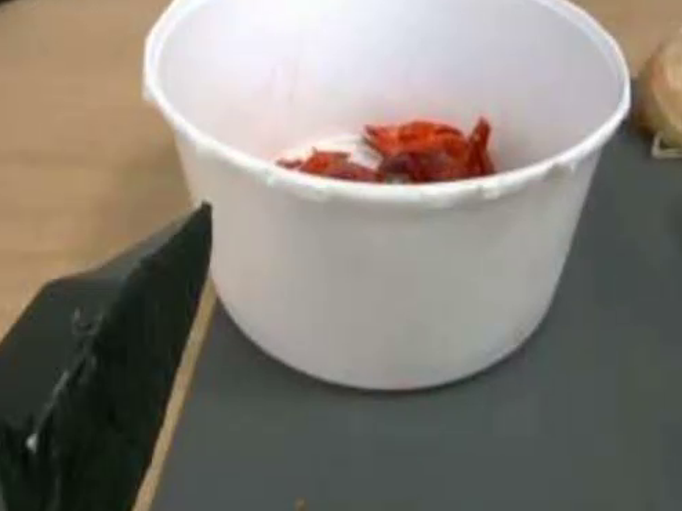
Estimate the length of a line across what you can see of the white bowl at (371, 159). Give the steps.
True span ≈ 19.0 cm
Endpoints: (145, 67), (571, 240)
Span in pixels = √((571 − 145)² + (240 − 67)²) = 460 px
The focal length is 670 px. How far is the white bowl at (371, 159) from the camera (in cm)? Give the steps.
Distance = focal length × true span ÷ span in pixels = 670 × 19.0 ÷ 460 = 27.7 cm
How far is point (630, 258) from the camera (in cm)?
37.4
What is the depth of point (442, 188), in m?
0.230
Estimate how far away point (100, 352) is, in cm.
8.7
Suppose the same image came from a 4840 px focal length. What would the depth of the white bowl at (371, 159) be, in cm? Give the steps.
Distance = focal length × true span ÷ span in pixels = 4840 × 19.0 ÷ 460 = 199.9 cm
